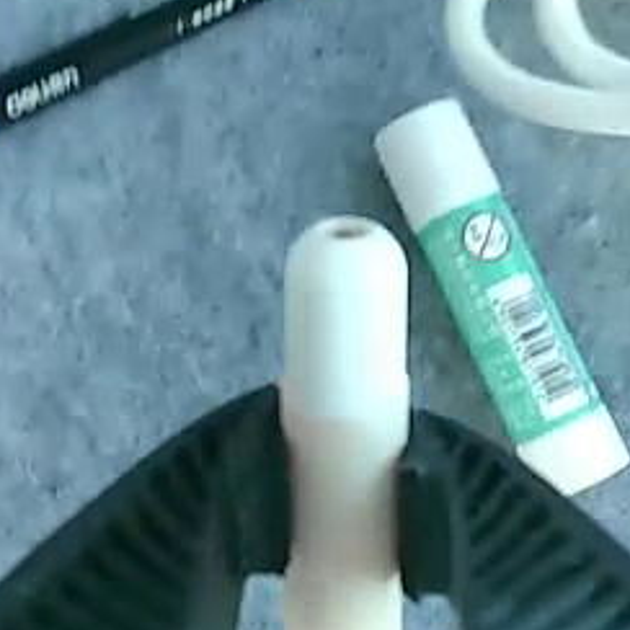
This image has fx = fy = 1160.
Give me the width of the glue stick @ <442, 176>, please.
roughly 19mm
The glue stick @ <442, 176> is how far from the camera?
roughly 232mm
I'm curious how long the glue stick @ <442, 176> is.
roughly 80mm
